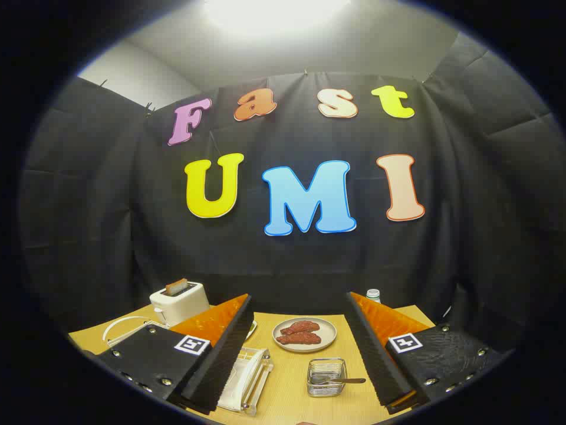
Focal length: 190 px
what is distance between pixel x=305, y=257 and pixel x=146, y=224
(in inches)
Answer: 34 in
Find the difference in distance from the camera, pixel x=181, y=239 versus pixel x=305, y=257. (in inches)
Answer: 5 in
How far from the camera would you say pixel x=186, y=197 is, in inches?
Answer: 32 in
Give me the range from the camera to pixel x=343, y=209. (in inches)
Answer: 26 in
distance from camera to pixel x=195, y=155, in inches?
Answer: 33 in
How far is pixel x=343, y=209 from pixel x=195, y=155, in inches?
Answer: 29 in
